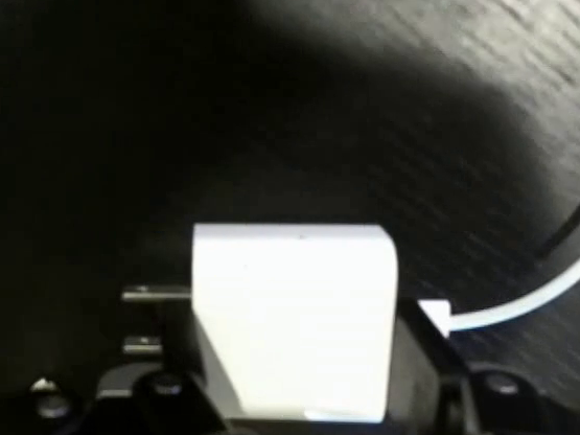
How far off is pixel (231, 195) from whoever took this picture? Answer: 19 centimeters
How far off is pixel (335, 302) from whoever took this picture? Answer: 16 centimeters
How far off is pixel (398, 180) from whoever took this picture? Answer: 19 centimeters
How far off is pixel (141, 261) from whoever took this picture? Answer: 19 centimeters
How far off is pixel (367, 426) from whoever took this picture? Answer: 20 centimeters
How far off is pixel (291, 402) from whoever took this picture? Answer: 16 centimeters
